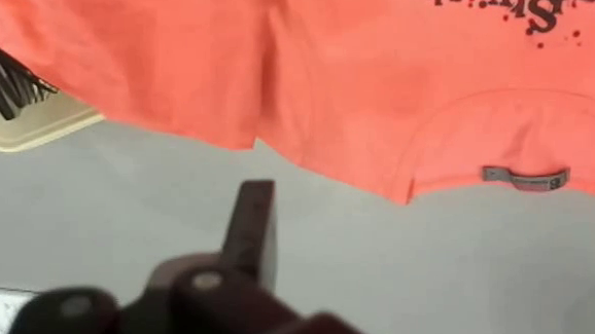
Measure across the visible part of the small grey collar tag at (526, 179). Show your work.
Actual size ≈ 6.4 cm
Edge pixels: (482, 178), (567, 180)
Size in pixels = √((567 − 482)² + (180 − 178)²) = 85 px
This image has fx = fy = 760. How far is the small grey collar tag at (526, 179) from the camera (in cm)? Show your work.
Distance from the camera = focal length × actual size / size in pixels = 760 × 6.4 / 85 = 57.2 cm
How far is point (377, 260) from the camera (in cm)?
68.2
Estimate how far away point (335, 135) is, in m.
0.578
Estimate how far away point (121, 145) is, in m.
0.640
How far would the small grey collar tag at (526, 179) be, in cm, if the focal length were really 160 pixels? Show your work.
Distance from the camera = focal length × actual size / size in pixels = 160 × 6.4 / 85 = 12.0 cm
